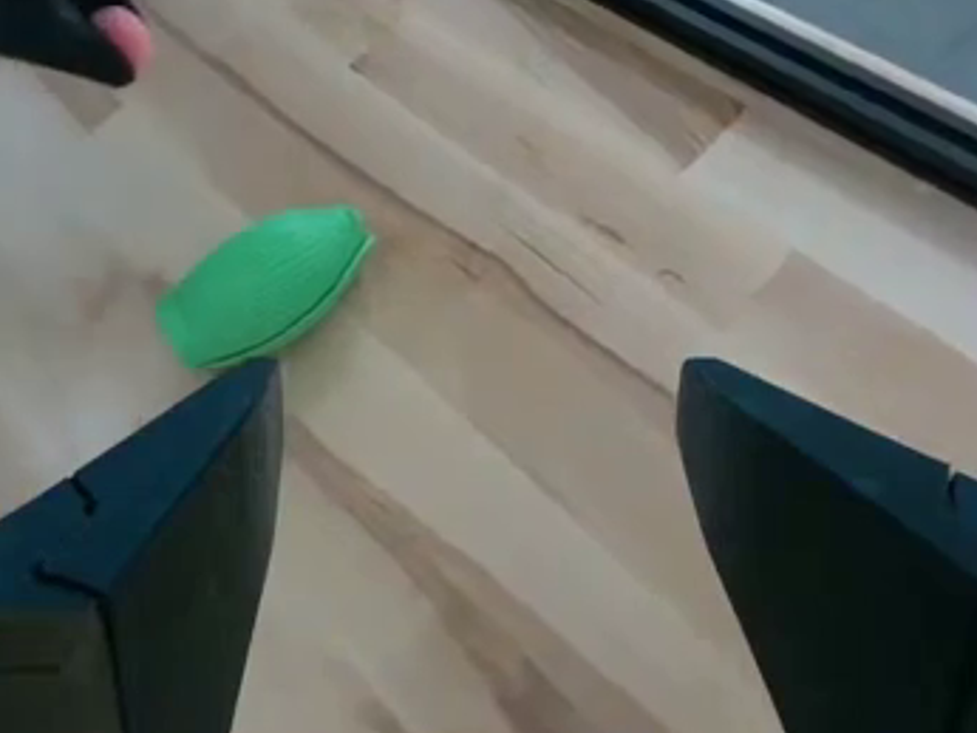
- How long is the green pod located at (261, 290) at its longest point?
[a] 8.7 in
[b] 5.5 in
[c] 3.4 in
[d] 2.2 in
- c
